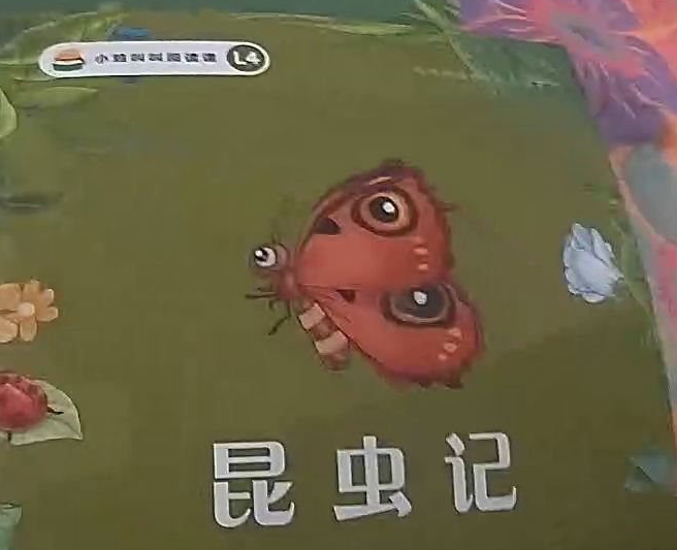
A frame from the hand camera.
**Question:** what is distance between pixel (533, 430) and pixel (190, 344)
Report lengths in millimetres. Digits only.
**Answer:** 69

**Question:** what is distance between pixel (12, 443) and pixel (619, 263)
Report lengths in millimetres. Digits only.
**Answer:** 139

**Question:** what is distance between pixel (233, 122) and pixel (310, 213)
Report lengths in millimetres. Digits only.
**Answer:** 26

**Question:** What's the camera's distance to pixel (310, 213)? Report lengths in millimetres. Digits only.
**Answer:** 127

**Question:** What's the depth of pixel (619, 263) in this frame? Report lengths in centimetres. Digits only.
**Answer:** 14.6

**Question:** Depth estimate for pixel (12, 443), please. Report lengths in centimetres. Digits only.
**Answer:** 9.5

